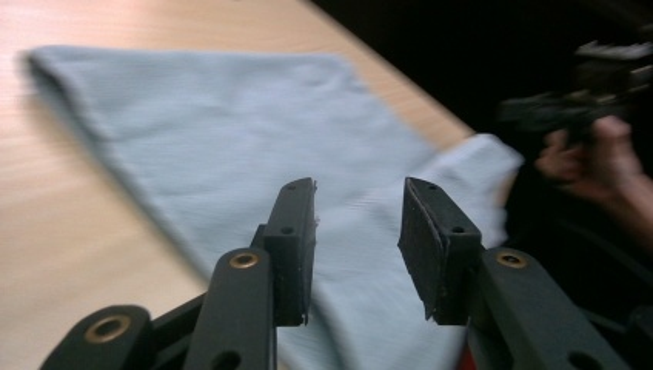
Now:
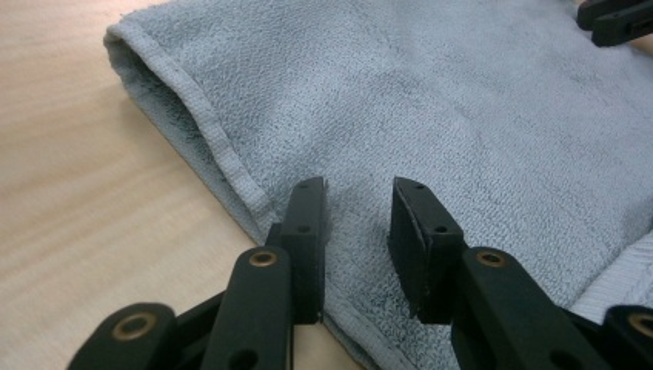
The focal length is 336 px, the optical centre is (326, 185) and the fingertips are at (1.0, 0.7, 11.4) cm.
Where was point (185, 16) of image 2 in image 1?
[81, 55]
